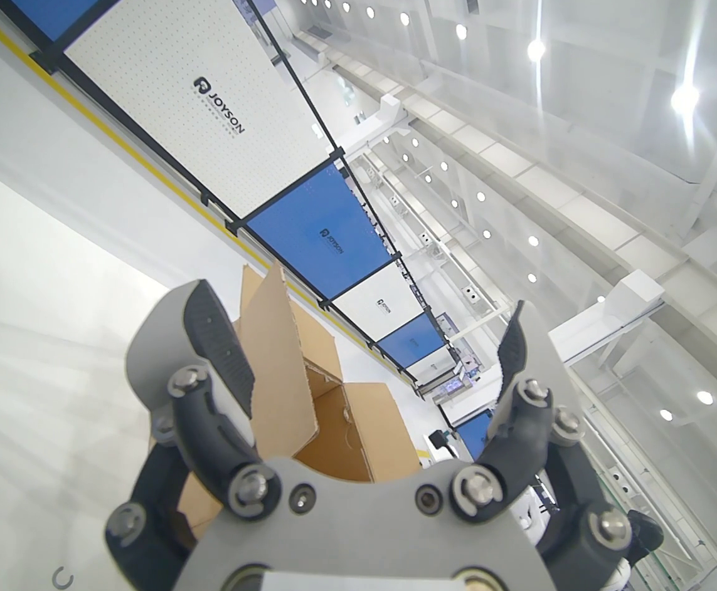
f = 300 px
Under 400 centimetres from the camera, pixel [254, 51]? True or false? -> True.
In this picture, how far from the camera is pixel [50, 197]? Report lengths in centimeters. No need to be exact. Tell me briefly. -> Somewhere near 120 centimetres.
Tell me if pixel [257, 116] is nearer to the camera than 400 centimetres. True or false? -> True.
